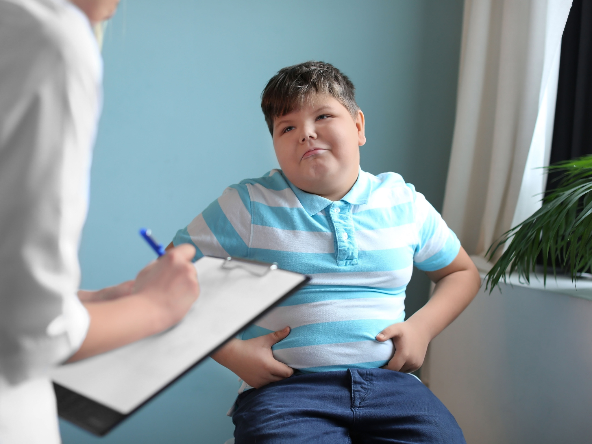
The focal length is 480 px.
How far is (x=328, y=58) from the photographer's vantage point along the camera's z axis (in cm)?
165

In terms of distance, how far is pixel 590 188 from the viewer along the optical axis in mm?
1034

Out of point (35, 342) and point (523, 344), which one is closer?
point (35, 342)

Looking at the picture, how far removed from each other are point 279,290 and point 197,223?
1.68 ft

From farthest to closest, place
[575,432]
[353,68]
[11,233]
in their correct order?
[353,68] > [575,432] > [11,233]

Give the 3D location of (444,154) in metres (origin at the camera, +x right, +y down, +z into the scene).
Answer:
(0.56, -0.25, 1.83)

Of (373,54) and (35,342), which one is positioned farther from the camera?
(373,54)

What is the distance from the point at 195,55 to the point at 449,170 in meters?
0.92

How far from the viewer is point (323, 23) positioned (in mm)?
1638

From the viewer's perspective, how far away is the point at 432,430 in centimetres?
84

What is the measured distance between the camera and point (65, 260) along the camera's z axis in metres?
0.34

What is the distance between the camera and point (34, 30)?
1.09 feet

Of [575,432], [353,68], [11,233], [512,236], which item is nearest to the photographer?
[11,233]

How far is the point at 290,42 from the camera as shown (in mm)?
1593

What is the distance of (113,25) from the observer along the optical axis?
1383mm

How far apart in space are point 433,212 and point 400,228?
0.45 feet

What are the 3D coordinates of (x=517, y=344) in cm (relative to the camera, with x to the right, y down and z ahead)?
(57, 32, 126)

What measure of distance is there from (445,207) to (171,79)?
986 millimetres

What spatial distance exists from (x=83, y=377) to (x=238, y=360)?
0.46 metres

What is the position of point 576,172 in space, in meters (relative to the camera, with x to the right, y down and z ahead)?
(0.63, -0.11, 1.10)

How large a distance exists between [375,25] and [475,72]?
0.39 metres

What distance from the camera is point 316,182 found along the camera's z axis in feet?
3.28

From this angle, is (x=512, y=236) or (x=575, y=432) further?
(x=512, y=236)
